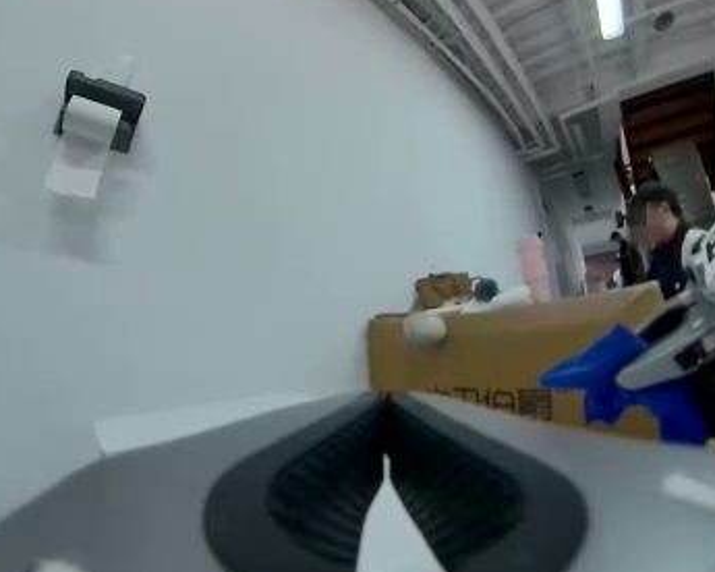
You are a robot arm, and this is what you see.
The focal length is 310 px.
What distance separates the surface at <181, 401> from the camera? Use metres.

The surface at <181, 401> appears at a camera distance of 0.63m.

Could you figure out which of the surface at <548, 81> and the surface at <372, 170> is farther away?

Comparing the surface at <548, 81> with the surface at <372, 170>, the object at greater depth is the surface at <548, 81>.

The surface at <585, 119> or the surface at <614, 52>: which one is nearer the camera?

Comparing how far the surface at <585, 119> and the surface at <614, 52> are from the camera, the nearer is the surface at <614, 52>.

Estimate the real-world distance between the surface at <633, 119> and the surface at <372, 170>. Use metres.

Measured in 3D, the distance from the surface at <633, 119> to the surface at <372, 170> is 3.97m.

does the camera sit more than 5m from the surface at <633, 119>
Write 1 for yes and 0 for no.

0

How far is the surface at <181, 401> from the surface at <614, 52>? Use metres.

A string stretched from the surface at <181, 401> to the surface at <614, 52> would measure 4.13m.

How far away does the surface at <488, 150> sit from the point where this was shot? Use metres.

From the lens, the surface at <488, 150> is about 2.46m away.

